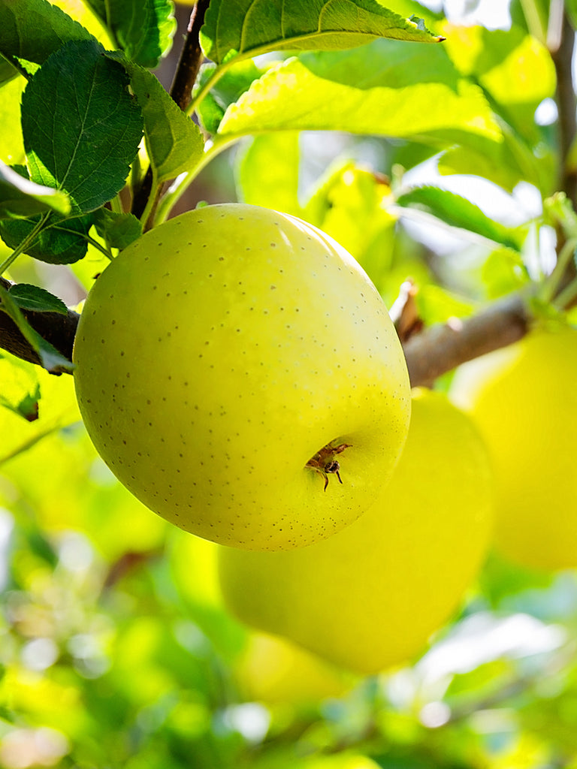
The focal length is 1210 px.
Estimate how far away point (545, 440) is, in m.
0.41
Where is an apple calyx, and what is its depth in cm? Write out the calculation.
Location: (327, 461)
Opposite edges: (324, 490), (341, 443)
Size in the image = sqrt((341 - 324)**2 + (490 - 443)**2) = 50 px
Real size ~ 1.1 cm
Depth = focal length * real size / size in the image = 1210 * 1.1 / 50 = 26.6 cm
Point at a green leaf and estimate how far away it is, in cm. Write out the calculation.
Location: (365, 95)
Opposite edges: (231, 104), (485, 100)
Size in the image = sqrt((485 - 231)**2 + (104 - 100)**2) = 254 px
Real size ~ 6.6 cm
Depth = focal length * real size / size in the image = 1210 * 6.6 / 254 = 31.4 cm
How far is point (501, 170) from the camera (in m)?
0.42
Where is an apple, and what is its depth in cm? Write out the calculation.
Location: (243, 379)
Opposite edges: (137, 241), (350, 520)
Size in the image = sqrt((350 - 137)**2 + (520 - 241)**2) = 351 px
Real size ~ 7.2 cm
Depth = focal length * real size / size in the image = 1210 * 7.2 / 351 = 24.8 cm
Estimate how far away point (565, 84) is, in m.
0.44
